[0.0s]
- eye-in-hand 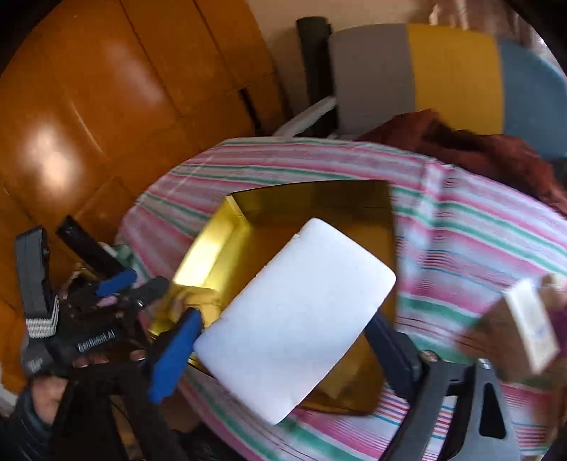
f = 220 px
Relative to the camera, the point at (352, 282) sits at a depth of 104 millimeters.
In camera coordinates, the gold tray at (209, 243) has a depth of 350 millimeters.
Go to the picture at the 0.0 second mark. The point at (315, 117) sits 822 millimeters from the camera.
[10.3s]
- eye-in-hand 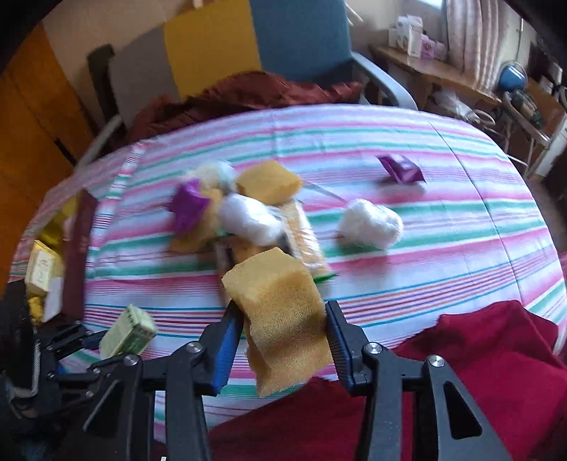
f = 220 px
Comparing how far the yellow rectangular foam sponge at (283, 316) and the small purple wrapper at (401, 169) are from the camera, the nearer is the yellow rectangular foam sponge.
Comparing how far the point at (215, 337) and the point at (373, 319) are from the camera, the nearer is the point at (215, 337).
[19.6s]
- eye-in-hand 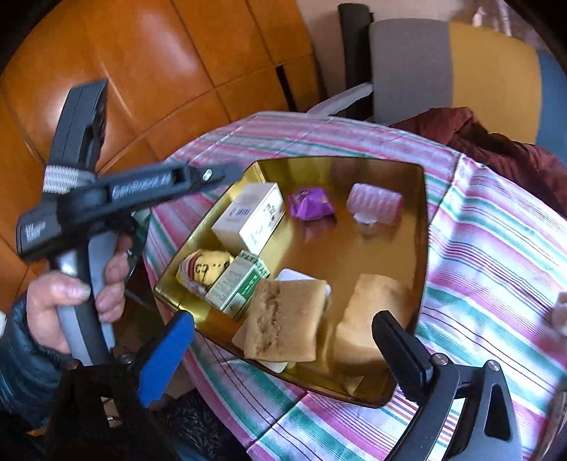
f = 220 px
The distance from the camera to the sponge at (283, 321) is 157 millimeters.
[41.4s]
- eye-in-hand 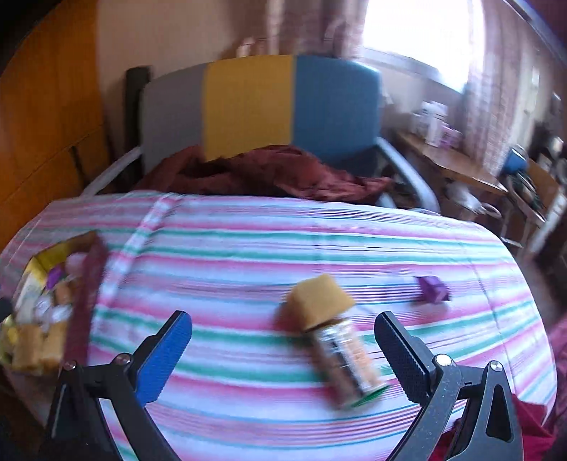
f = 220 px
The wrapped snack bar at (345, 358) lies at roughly 198 millimeters from the camera.
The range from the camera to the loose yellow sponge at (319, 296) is 246 millimeters.
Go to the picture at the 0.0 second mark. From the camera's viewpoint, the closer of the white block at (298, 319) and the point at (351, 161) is the white block at (298, 319).
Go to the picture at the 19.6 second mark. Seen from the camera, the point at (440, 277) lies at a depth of 194 millimeters.
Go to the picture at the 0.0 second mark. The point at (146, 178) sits 795 millimeters from the camera.
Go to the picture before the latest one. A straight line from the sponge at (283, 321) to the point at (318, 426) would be 107 millimeters long.
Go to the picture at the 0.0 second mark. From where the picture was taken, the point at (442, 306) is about 190 millimeters away.
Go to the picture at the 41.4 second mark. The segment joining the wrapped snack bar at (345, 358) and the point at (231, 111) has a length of 930 millimeters.
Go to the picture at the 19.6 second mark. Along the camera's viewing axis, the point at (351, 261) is 243 millimeters out.
